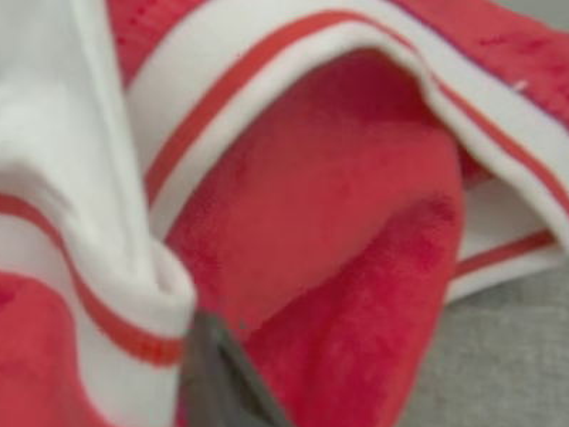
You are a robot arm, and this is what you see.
Could you estimate how far pixel (219,369) is from the camera? In millimetres, please. Return JSON. Answer: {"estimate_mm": 91}
What distance separates pixel (568,117) from the camera? In millimetres, please. Return JSON. Answer: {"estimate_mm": 157}
depth of pixel (161,105)
In millimetres, please. Return JSON. Answer: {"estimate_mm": 104}
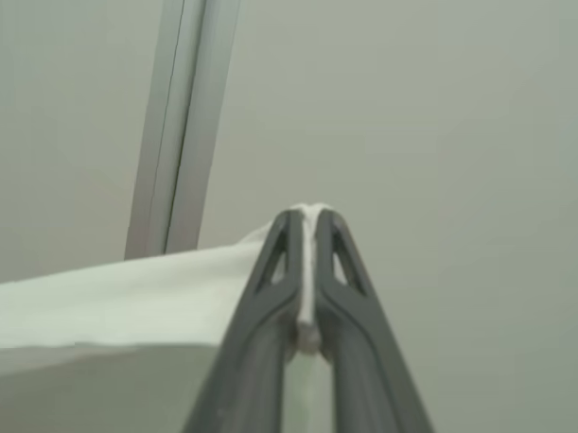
Could you estimate how far pixel (97,71) is from the camera? In millimetres, please. Return JSON. Answer: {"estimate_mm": 447}
What distance separates pixel (504,430) from the camera? In millimetres, please. Return JSON. Answer: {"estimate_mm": 448}
depth of pixel (50,127)
In millimetres, please. Return JSON. Answer: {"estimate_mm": 455}
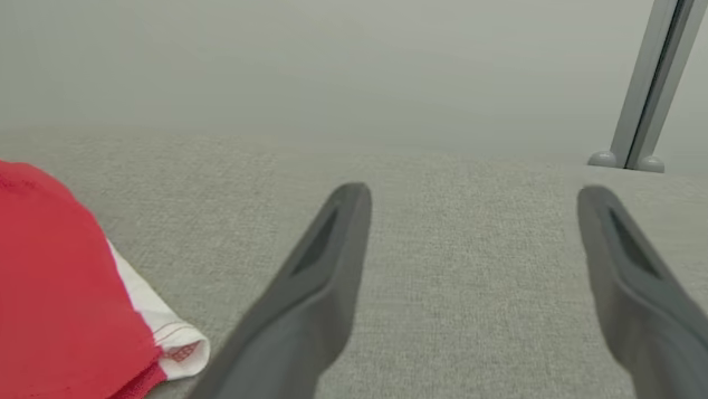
Could you estimate how far pixel (327,339) is from the camera? In millimetres, please. Return JSON. Answer: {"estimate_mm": 85}
What distance separates pixel (155,380) from the camera? In millimetres, please. Return JSON. Answer: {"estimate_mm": 241}
depth of pixel (428,56)
In millimetres, please. Return JSON. Answer: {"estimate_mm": 678}
